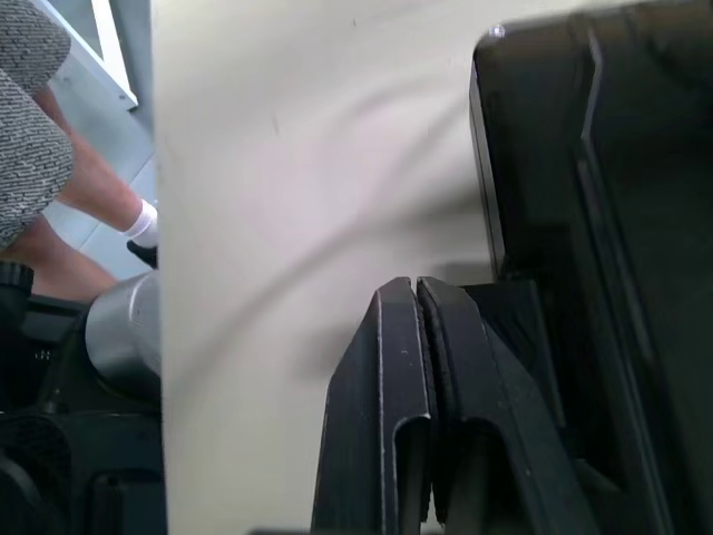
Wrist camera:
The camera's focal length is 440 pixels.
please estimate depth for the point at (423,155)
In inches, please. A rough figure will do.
Estimated at 6 inches.
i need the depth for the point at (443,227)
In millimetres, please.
Approximately 139 millimetres.
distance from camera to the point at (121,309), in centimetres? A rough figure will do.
About 27 centimetres.
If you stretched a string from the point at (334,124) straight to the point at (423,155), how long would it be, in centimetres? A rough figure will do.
About 4 centimetres, straight-line.
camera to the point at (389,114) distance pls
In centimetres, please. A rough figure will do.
The depth is 16 centimetres.
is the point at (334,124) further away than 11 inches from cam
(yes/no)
no
